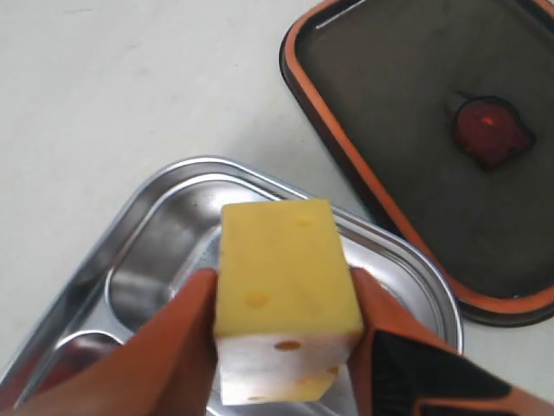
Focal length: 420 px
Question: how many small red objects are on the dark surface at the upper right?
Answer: just one

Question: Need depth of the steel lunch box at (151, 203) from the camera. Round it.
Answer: ~8 in

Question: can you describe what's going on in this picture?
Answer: a gripper with orange and black fingers is holding a yellow and white block above a shiny metal tray with compartments. next to it is a dark tray or lid with an orange rim and a small glossy red item on it. everything sits on a pale surface.

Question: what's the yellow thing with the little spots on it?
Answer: it looks like a block of cheese, probably a toy one.

